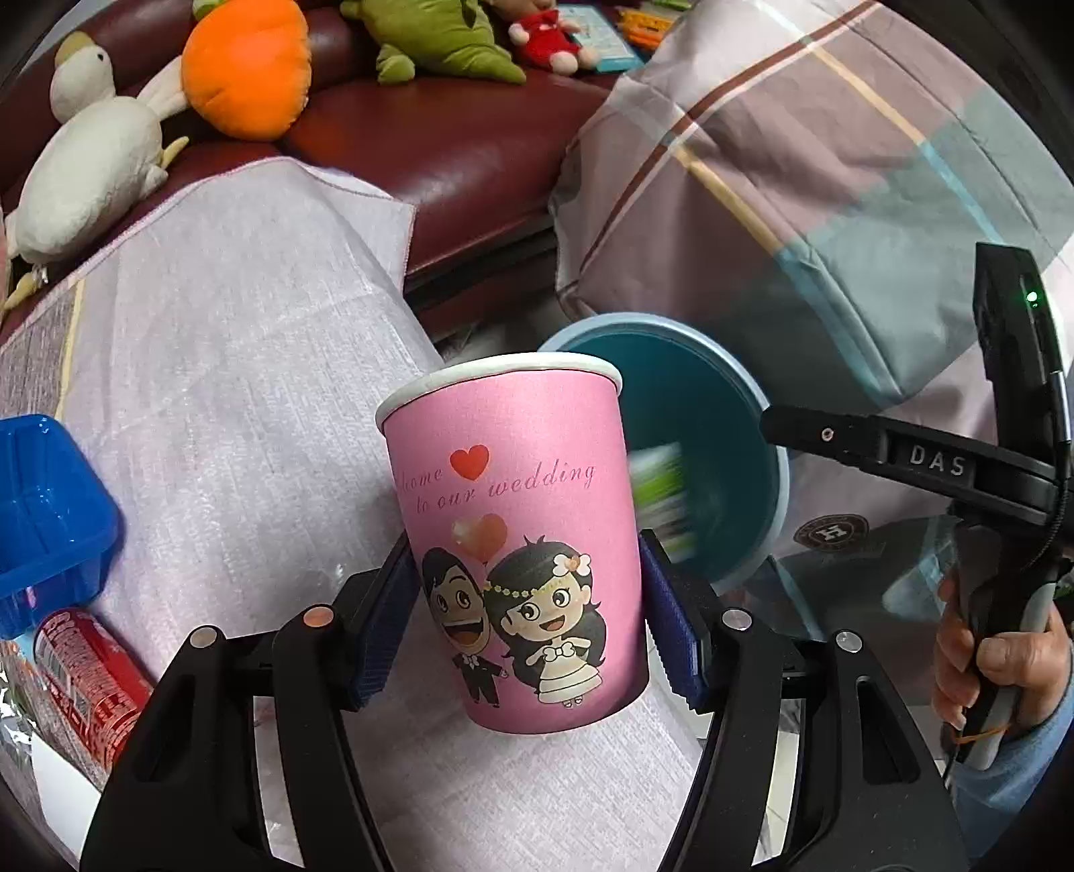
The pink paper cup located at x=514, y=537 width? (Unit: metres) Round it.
0.06
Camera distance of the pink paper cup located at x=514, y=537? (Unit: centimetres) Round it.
8
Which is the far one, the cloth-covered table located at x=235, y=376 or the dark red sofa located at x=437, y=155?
dark red sofa
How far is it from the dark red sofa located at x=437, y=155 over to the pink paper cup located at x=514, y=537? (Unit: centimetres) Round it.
53
